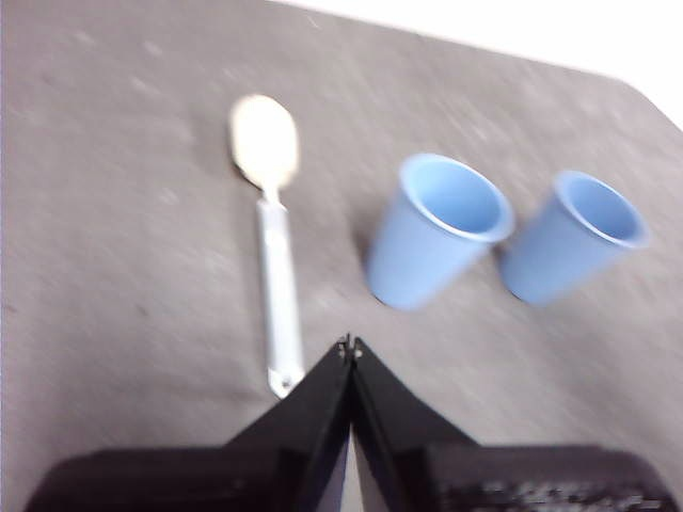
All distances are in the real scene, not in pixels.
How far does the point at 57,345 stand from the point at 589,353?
0.422 meters

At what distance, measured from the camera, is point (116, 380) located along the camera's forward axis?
11.19 inches

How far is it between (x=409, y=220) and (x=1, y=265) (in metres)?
0.261

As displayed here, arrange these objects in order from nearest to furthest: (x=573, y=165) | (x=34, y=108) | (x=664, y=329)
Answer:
(x=34, y=108) → (x=664, y=329) → (x=573, y=165)

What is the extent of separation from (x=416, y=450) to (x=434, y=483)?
0.035 ft

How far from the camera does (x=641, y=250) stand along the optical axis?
23.40 inches

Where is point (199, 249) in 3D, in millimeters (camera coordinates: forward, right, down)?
(366, -113, -6)

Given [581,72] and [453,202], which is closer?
[453,202]

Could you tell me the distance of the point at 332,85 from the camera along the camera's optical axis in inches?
23.27

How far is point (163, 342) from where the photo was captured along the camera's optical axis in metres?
0.309

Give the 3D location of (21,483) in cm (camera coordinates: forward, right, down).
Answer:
(23.8, -16.1, 11.2)

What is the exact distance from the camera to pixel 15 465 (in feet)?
0.792

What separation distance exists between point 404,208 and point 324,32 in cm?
45.0

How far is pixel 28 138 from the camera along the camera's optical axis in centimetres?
37.7

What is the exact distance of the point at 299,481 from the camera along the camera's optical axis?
6.9cm

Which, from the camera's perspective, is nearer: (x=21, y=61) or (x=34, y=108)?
(x=34, y=108)

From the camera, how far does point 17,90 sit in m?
0.406

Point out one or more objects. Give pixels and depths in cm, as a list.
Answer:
- brush (276, 278): 35.6 cm
